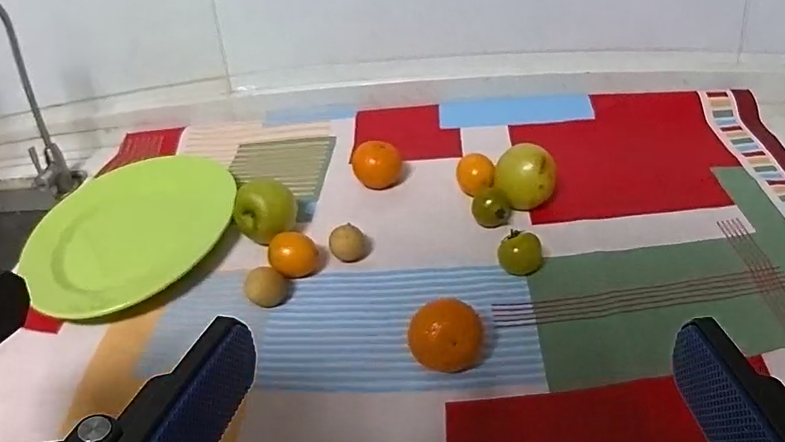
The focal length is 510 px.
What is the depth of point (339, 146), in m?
0.489
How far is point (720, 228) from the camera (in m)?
0.360
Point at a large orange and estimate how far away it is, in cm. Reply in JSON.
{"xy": [445, 336], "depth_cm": 25.3}
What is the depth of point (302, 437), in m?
0.230
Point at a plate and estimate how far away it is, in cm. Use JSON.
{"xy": [141, 224], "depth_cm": 38.2}
